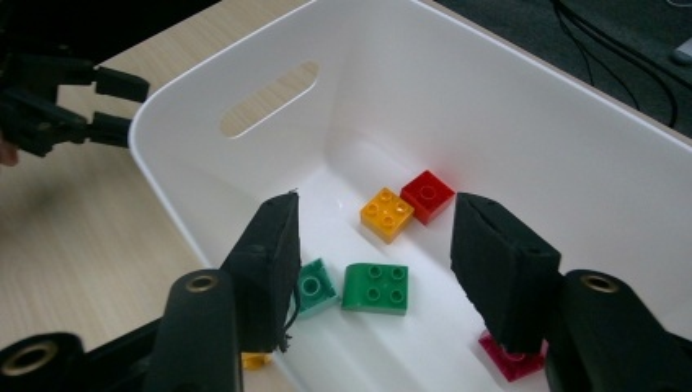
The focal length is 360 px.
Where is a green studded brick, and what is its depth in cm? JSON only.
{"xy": [376, 289], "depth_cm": 25.2}
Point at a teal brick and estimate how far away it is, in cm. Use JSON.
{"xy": [315, 286], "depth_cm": 25.7}
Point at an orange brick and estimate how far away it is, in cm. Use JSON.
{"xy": [387, 214], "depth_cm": 28.1}
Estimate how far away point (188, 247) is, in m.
0.302
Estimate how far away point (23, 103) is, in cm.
23.4
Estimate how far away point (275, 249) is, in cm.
7.3
